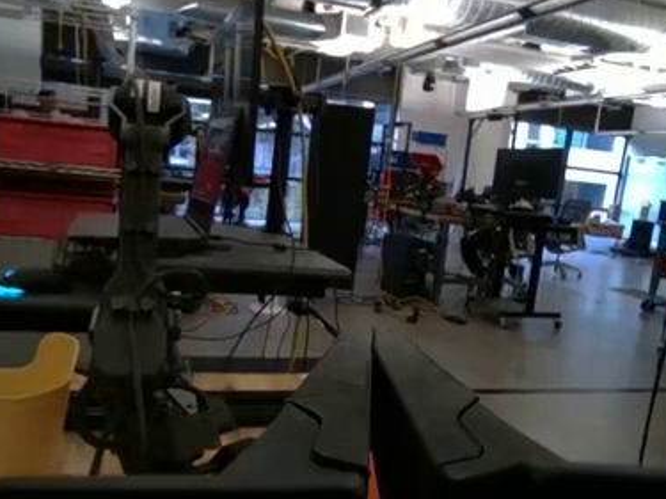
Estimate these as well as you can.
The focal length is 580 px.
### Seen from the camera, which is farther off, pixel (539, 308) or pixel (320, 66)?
Measured from the camera, the farther of pixel (539, 308) and pixel (320, 66) is pixel (320, 66).

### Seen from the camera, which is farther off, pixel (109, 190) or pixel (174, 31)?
Measured from the camera, the farther of pixel (109, 190) and pixel (174, 31) is pixel (174, 31).

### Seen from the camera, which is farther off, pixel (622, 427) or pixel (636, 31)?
Measured from the camera, the farther of pixel (622, 427) and pixel (636, 31) is pixel (636, 31).

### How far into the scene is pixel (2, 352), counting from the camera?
The distance from the camera to pixel (2, 352) is 0.81 m.

